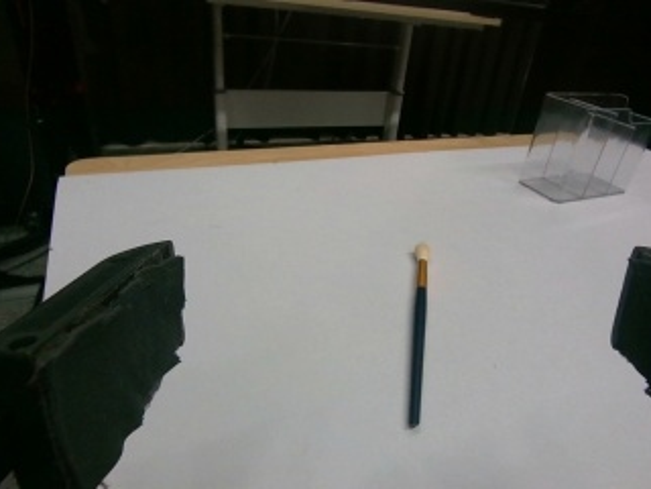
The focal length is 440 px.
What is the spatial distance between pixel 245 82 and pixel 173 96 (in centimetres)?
31.5

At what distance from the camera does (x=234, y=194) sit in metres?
0.408

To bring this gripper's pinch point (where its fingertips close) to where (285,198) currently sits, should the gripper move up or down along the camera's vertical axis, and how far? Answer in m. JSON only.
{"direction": "up", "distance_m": 0.050}

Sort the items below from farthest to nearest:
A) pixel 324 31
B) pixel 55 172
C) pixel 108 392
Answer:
pixel 324 31 → pixel 55 172 → pixel 108 392

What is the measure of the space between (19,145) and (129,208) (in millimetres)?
1133

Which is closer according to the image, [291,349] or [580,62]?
[291,349]

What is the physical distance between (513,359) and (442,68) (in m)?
2.607

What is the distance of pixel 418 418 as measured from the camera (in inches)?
8.22

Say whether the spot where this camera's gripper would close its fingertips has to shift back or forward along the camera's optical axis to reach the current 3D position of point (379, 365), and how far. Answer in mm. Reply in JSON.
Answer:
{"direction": "forward", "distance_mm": 129}

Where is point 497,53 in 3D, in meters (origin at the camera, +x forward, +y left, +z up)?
(2.644, -1.061, 1.173)

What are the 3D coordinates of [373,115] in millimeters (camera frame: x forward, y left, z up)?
(2014, -222, 592)

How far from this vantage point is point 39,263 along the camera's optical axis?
1.325 metres

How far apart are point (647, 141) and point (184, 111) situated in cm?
189.7

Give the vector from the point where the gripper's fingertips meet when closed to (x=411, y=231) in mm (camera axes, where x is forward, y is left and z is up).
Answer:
(263, -57, 19)

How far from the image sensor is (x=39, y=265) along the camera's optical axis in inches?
51.92

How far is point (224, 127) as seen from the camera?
1.707 m

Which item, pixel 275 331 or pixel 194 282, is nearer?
pixel 275 331

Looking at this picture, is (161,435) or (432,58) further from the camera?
(432,58)

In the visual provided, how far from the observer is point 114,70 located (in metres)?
1.820

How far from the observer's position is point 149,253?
8.3 centimetres

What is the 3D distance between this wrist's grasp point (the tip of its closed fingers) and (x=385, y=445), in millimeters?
121

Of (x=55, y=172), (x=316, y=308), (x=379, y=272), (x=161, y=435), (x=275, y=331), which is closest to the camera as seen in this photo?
(x=161, y=435)

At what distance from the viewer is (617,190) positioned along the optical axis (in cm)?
49.1

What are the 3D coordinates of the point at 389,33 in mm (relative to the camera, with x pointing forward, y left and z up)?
(2113, -312, 1018)

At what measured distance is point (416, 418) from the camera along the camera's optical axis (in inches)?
8.22

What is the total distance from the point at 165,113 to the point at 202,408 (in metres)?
1.999

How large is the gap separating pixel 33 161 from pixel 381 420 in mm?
1401
